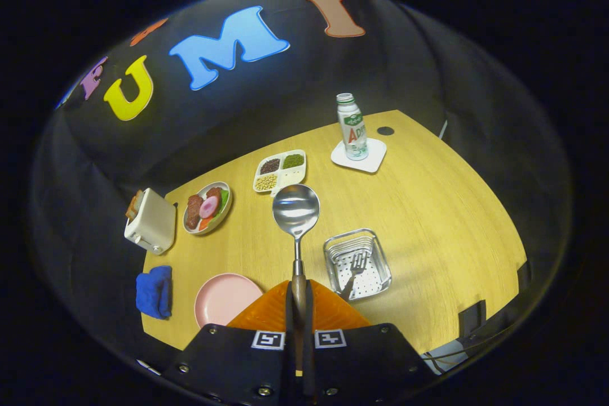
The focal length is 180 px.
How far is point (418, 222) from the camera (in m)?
0.30
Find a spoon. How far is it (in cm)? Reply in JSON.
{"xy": [296, 225], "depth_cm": 14.9}
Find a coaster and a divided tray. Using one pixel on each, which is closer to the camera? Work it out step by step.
Coaster: at (371, 160), depth ≈ 43.0 cm
Divided tray: at (281, 171), depth ≈ 51.8 cm
Comparison: 43.0 < 51.8
Closer: coaster
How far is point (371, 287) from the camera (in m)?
0.26
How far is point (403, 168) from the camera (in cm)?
38.5
